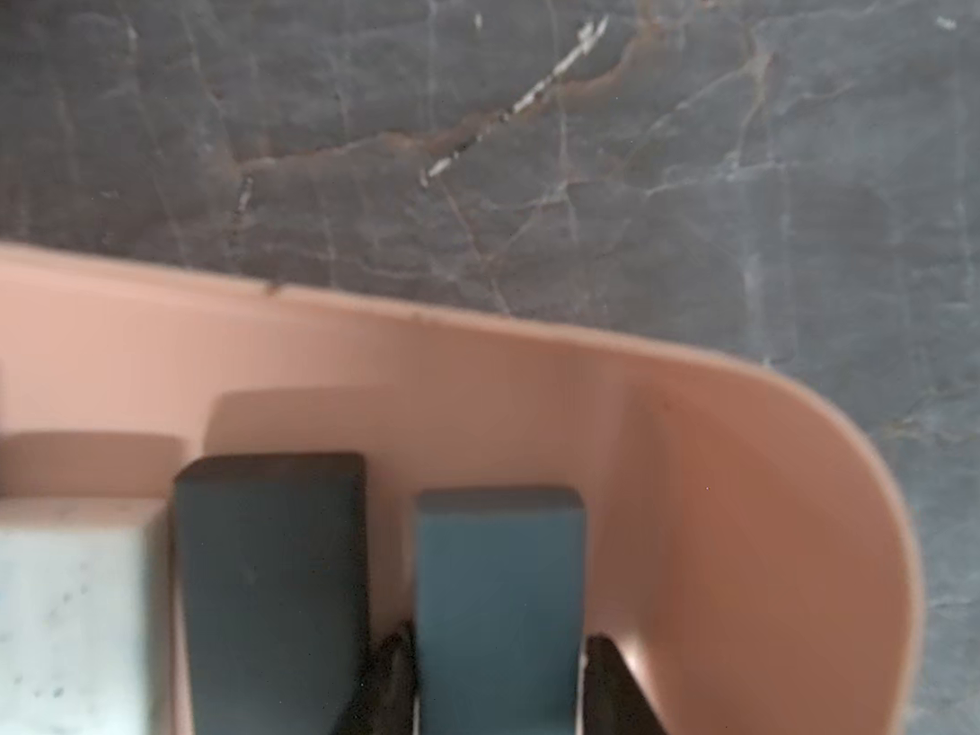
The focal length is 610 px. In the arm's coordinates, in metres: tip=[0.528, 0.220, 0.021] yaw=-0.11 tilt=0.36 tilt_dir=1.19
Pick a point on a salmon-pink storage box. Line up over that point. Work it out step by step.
Salmon-pink storage box: at (121, 368)
Where the gripper would land: (512, 664)
Error right in the image ≈ -0.058 m
Error up in the image ≈ 0.045 m
Image right, in the arm's axes = (cos(yaw), sin(yaw)) = (cos(-0.11), sin(-0.11)) = (0.994, -0.110)
Image up, in the arm's axes = (-sin(yaw), cos(yaw)) = (0.110, 0.994)
Move = error right × image right + error up × image up = -0.058 × (0.994, -0.110) + 0.045 × (0.110, 0.994) = (-0.053, 0.051) m
Target = tip + move = (0.528, 0.220) + (-0.053, 0.051) = (0.475, 0.271) m
Length of the move = √((-0.053)² + 0.051²) = 0.074 m
Lined up to begin with (within 0.02 m)? 0.074 ≥ 0.02, so no
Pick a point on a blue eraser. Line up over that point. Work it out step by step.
Blue eraser: at (498, 607)
Where the gripper would land: (512, 664)
Error right in the image ≈ -0.003 m
Error up in the image ≈ 0.013 m
Image right, in the arm's axes = (cos(yaw), sin(yaw)) = (cos(-0.11), sin(-0.11)) = (0.994, -0.110)
Image up, in the arm's axes = (-sin(yaw), cos(yaw)) = (0.110, 0.994)
Move = error right × image right + error up × image up = -0.003 × (0.994, -0.110) + 0.013 × (0.110, 0.994) = (-0.002, 0.013) m
Target = tip + move = (0.528, 0.220) + (-0.002, 0.013) = (0.526, 0.233) m
Length of the move = √((-0.002)² + 0.013²) = 0.013 m
Lined up to begin with (within 0.02 m)? 0.013 < 0.02, so yes
